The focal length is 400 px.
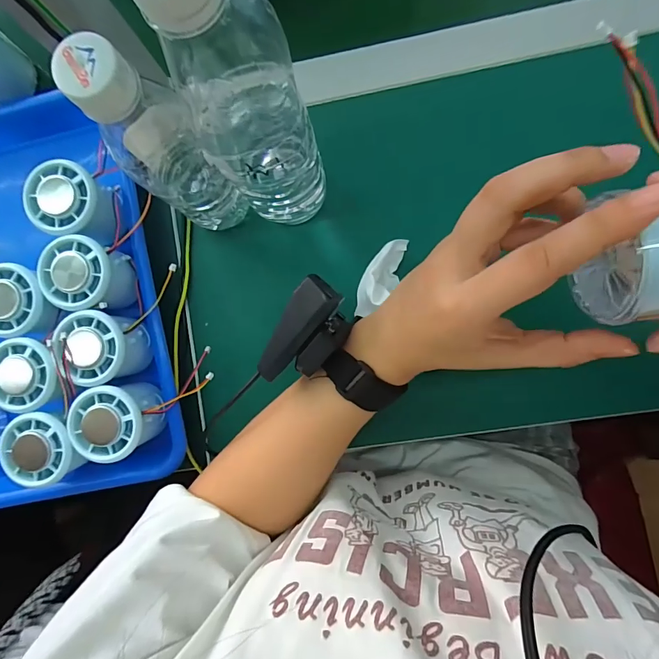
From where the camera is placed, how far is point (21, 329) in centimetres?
30.5

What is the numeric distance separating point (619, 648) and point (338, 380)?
185mm

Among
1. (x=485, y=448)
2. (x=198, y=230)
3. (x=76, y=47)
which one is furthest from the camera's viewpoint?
(x=485, y=448)

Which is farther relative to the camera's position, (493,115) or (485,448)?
(485,448)

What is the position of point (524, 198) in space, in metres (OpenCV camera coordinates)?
(0.077, -0.052, 0.160)

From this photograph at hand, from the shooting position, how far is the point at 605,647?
18.4cm

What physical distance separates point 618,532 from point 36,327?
0.71 m

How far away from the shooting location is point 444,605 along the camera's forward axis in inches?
8.35

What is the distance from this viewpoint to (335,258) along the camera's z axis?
34.6 cm

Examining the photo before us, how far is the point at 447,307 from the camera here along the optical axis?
188 millimetres

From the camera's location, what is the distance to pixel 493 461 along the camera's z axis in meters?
0.41

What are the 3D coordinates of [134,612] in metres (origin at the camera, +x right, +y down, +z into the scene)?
(-0.098, 0.142, 0.203)

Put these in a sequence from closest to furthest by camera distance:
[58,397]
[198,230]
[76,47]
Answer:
[76,47] < [58,397] < [198,230]

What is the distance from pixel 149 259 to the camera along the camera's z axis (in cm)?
33.2

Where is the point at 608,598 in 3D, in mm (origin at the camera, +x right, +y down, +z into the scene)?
(143, 138, 207)

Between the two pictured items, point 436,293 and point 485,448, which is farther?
point 485,448

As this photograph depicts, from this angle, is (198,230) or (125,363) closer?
(125,363)

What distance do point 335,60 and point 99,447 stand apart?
13.49 inches

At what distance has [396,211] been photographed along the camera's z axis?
359 millimetres

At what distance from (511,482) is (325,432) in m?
0.22

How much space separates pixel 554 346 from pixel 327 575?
16.8 cm

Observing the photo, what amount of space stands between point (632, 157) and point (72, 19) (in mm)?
284

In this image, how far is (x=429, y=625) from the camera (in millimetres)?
200
